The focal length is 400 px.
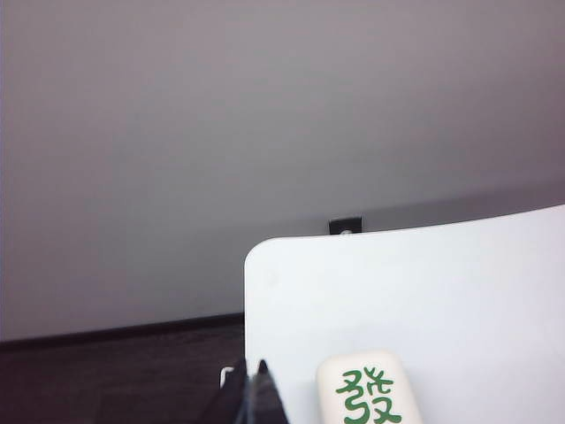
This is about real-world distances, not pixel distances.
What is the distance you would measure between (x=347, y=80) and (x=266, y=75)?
157 millimetres

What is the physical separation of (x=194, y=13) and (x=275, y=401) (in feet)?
2.451

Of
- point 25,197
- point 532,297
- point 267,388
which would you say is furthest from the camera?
point 25,197

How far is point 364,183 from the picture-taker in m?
0.955

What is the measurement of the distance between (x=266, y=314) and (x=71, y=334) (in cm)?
99.4

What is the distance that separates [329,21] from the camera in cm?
71.8

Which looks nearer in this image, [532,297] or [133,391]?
[532,297]

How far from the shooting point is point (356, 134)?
2.839ft

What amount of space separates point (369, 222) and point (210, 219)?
0.404 meters

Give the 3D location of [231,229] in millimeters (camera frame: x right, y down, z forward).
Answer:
(-130, 45, 1020)

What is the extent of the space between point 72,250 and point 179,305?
340 millimetres

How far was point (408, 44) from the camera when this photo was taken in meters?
0.748

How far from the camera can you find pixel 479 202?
1008 mm

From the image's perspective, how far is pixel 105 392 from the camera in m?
1.168

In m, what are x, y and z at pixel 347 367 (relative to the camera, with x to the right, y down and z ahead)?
(0.062, 0.148, 0.380)

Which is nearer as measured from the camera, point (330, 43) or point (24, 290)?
point (330, 43)

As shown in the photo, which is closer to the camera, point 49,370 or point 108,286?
point 108,286

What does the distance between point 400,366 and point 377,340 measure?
0.077 meters

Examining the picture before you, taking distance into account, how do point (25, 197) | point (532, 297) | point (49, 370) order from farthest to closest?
point (49, 370), point (25, 197), point (532, 297)

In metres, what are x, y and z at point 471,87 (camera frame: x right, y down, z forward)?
(0.382, -0.252, 0.809)

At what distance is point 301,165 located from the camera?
0.908 metres

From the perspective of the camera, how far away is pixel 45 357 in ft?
4.187

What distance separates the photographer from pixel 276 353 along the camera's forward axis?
1.529ft
